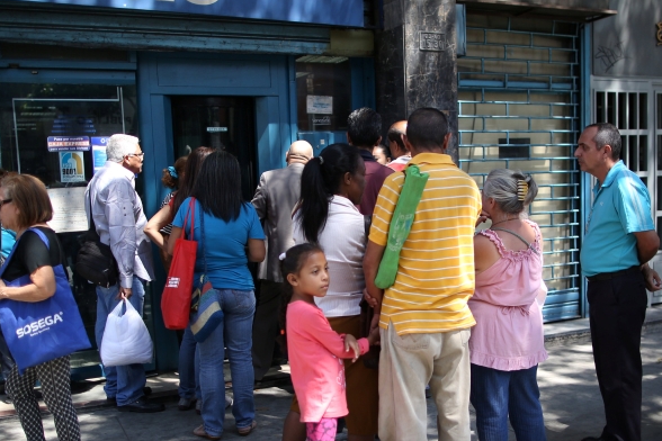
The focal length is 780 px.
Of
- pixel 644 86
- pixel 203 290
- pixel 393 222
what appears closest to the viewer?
pixel 393 222

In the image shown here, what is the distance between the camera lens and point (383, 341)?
357 centimetres

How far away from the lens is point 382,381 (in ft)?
11.8

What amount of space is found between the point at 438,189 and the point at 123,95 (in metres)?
3.50

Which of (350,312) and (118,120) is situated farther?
(118,120)

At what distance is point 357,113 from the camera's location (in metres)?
5.00

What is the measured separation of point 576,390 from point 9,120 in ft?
15.5

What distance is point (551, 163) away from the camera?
804cm

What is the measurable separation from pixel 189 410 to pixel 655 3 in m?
6.64

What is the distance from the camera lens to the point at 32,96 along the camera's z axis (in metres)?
5.88

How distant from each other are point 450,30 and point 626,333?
11.5 feet

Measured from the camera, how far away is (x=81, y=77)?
6034 millimetres

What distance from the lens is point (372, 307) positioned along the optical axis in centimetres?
383

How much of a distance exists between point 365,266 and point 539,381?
3204mm

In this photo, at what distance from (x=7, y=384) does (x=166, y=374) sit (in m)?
2.23

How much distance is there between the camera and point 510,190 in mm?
3965

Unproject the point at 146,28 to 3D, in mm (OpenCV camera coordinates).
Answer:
(-1396, -1454, 6058)

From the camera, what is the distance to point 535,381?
13.4ft

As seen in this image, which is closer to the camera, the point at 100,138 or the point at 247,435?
the point at 247,435

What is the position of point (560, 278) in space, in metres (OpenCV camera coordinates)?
(2.40, 0.61, 8.05)

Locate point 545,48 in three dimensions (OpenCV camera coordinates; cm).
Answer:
(218, -174, 792)

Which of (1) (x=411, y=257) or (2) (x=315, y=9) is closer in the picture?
(1) (x=411, y=257)

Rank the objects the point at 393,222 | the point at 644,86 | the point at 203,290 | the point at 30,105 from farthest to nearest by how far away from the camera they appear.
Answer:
the point at 644,86 > the point at 30,105 > the point at 203,290 > the point at 393,222
